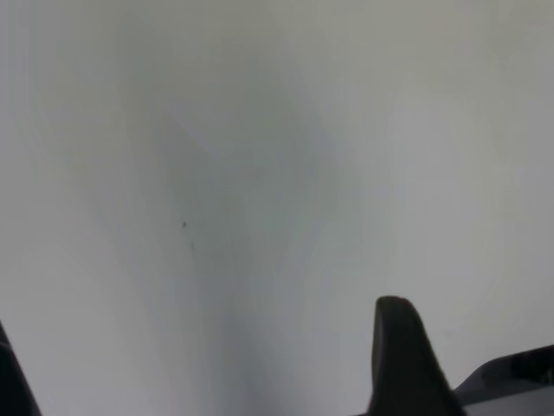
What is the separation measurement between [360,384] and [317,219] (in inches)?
6.53

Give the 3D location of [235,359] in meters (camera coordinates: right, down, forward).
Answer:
(-0.046, 0.142, 0.520)

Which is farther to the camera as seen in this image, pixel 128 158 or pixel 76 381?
pixel 76 381

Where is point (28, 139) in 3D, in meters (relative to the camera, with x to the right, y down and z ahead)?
(-0.237, -0.069, 0.499)

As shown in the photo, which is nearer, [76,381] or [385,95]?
[385,95]

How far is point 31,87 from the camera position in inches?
19.28

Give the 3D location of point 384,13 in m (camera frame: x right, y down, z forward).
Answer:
(0.086, -0.170, 0.451)

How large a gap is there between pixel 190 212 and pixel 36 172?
0.150 m

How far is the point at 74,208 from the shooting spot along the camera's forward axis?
507 mm

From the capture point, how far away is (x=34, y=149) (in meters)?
0.500

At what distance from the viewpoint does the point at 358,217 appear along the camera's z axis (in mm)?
484

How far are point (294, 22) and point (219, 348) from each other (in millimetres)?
311

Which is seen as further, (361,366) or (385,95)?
(361,366)

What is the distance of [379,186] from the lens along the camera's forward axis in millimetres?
477

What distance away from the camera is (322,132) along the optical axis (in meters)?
0.473

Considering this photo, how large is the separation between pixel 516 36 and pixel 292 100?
193mm

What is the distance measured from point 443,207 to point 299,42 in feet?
0.635

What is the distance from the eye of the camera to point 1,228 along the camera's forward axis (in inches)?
20.39

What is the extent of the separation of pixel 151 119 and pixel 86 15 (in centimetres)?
10.5

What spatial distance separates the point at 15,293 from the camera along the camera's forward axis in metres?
0.529

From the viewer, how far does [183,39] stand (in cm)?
47.0
